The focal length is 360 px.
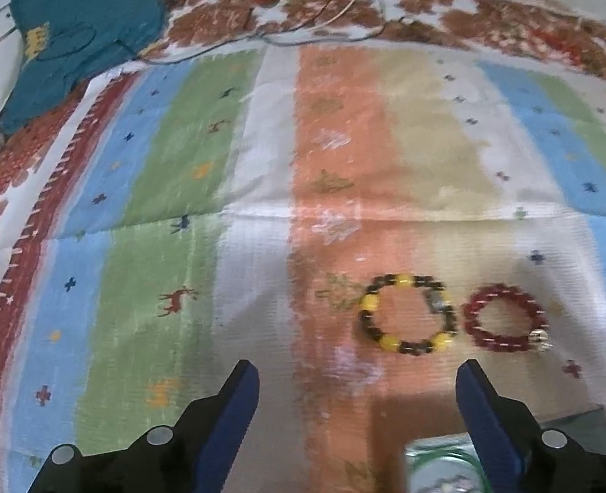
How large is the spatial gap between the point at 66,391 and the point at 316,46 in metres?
0.597

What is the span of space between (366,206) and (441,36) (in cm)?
51.0

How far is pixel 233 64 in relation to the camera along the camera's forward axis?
1.734 feet

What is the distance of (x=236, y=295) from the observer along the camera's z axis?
28.4cm

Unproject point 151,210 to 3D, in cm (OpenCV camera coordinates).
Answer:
(-15.7, -3.9, 34.8)

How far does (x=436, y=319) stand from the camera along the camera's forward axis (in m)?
0.265

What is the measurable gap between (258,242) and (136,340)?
134 millimetres

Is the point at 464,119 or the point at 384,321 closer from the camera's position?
the point at 384,321

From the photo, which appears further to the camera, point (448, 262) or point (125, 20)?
point (125, 20)

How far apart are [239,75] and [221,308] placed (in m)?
0.382

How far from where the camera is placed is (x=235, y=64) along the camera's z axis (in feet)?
1.726

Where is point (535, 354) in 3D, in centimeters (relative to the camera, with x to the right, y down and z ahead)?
(18.6, 8.6, 23.6)

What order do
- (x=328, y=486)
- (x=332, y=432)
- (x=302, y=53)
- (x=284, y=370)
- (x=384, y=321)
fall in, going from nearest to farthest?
(x=328, y=486), (x=332, y=432), (x=284, y=370), (x=384, y=321), (x=302, y=53)

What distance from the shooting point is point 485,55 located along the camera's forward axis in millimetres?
556

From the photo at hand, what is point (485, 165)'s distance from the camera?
1.197 ft

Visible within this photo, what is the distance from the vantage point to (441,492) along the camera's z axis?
0.598ft

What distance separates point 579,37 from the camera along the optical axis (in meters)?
0.602

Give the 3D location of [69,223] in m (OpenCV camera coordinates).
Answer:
(-0.272, -0.032, 0.353)

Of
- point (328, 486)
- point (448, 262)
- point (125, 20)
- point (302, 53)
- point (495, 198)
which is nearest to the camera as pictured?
point (328, 486)

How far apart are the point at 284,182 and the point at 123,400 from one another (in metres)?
0.250

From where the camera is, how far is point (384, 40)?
0.573m

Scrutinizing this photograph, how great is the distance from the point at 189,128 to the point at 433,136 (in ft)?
0.994

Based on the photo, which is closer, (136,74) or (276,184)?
(276,184)
